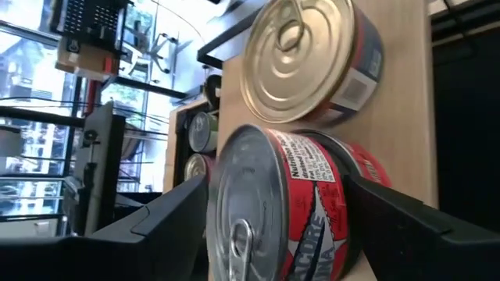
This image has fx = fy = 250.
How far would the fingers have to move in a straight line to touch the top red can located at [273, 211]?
roughly 17 millimeters

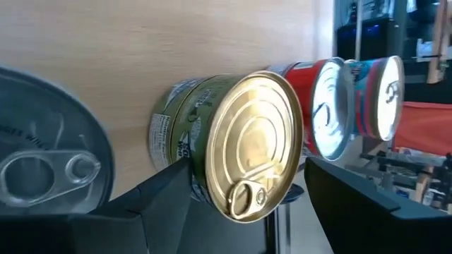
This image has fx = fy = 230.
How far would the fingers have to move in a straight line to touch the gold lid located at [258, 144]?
roughly 26 millimeters

